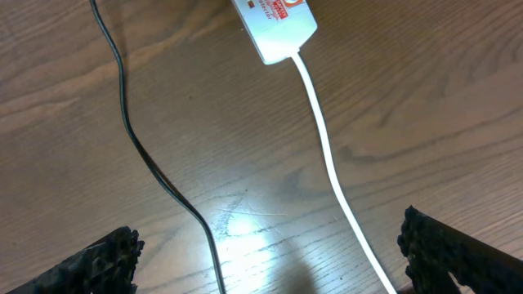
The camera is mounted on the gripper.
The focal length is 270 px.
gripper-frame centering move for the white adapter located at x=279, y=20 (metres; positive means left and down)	(-0.02, -0.07)
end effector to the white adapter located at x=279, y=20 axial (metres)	0.22
